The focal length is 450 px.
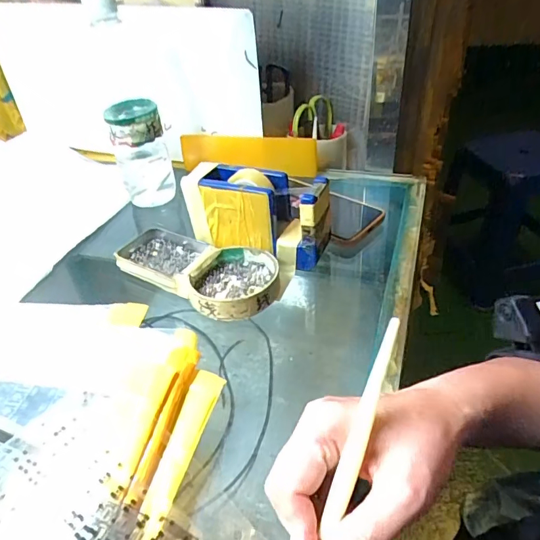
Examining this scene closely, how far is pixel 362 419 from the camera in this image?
8.95 inches

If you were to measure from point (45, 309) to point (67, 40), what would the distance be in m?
0.507

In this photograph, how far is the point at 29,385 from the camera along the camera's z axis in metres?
0.304

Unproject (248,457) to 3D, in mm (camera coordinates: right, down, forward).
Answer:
(-22, 193, 459)

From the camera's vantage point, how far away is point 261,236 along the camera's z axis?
0.426 meters

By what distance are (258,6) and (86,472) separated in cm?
65.0

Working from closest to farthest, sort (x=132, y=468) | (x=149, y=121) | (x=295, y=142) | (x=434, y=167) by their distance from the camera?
(x=132, y=468) → (x=149, y=121) → (x=295, y=142) → (x=434, y=167)

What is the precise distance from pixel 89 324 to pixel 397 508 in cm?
27.0

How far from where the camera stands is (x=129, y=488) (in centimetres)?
24.6

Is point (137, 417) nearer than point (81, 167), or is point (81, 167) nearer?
point (137, 417)

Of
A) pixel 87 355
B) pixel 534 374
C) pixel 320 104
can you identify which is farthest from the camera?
pixel 320 104

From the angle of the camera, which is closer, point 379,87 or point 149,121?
point 149,121

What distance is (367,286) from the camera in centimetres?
66.3

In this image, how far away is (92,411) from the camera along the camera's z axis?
279 millimetres

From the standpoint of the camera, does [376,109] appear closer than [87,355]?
No

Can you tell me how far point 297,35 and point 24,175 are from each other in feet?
1.459

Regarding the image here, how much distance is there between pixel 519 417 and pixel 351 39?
49.2 cm

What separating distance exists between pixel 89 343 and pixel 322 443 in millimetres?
204

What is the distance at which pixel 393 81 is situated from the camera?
56.6 cm

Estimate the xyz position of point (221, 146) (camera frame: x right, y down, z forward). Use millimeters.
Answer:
(-67, -171, 618)

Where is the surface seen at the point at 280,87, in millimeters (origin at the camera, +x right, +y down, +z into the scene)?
(16, -277, 676)

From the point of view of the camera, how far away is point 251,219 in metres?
0.419

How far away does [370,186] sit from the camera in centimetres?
58.1
